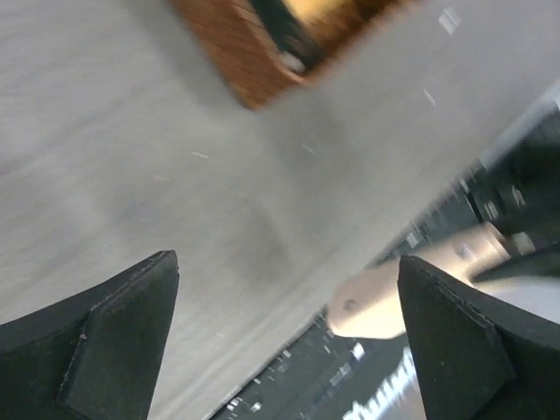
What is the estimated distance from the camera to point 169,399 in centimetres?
31.8

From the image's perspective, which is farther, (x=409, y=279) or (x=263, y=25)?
(x=263, y=25)

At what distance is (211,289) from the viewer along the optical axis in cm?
33.0

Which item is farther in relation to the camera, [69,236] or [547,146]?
[547,146]

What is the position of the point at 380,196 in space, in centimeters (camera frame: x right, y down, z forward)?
(9.7, -1.3, 40.5)

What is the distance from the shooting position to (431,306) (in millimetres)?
112

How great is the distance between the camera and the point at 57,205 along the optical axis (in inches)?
10.98

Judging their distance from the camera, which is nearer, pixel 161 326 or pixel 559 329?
pixel 559 329

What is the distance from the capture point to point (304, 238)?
0.368 m

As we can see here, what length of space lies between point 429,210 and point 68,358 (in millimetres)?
409

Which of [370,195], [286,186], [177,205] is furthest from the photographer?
[370,195]

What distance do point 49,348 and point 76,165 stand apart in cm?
23.7

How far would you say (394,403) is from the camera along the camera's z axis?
1.381 feet

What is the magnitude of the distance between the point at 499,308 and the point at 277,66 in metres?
0.211

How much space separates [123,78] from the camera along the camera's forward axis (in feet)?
0.967

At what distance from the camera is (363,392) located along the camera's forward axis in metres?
0.403

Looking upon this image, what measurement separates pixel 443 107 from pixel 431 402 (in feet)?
1.279

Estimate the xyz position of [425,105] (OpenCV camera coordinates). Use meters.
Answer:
(0.150, -0.108, 0.430)

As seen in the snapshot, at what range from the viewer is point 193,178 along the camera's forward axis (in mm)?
320

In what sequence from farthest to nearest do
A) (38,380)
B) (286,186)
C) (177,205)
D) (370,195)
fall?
(370,195), (286,186), (177,205), (38,380)

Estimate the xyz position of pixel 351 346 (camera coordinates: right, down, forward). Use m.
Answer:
(0.068, 0.128, 0.396)

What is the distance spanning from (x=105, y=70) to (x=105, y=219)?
10.2 centimetres

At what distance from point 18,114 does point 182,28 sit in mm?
126
